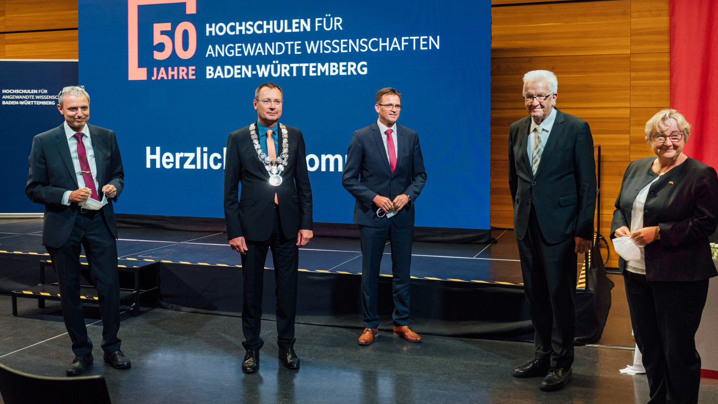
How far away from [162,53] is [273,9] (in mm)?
1373

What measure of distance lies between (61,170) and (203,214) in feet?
11.2

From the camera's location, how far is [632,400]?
2.66 meters

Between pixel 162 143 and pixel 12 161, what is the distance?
94.5 inches

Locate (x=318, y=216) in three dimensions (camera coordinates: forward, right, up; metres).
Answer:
(6.05, -0.42, -0.15)

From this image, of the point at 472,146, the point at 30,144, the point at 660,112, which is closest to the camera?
the point at 660,112

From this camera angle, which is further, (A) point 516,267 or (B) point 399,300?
(A) point 516,267

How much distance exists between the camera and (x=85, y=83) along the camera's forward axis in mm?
6763

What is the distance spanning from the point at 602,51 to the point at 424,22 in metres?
2.04

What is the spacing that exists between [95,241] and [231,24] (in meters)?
3.70

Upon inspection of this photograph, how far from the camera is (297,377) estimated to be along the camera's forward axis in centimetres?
300

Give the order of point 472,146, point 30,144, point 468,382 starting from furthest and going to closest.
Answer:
1. point 30,144
2. point 472,146
3. point 468,382

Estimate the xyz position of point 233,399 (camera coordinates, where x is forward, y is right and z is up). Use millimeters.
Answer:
(2715, -580, -915)

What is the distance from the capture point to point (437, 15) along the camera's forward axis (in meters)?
5.57

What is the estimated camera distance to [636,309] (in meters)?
2.33

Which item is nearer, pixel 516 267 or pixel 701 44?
pixel 516 267

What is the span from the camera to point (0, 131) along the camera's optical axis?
24.3 ft

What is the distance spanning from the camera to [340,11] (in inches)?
230

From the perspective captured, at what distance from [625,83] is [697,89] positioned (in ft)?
2.23

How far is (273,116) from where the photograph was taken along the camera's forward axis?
3.01 metres

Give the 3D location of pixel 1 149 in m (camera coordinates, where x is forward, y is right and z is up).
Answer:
(7.41, -4.51, 0.66)

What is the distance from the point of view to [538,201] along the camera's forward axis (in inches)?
108

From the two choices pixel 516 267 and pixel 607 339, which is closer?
pixel 607 339
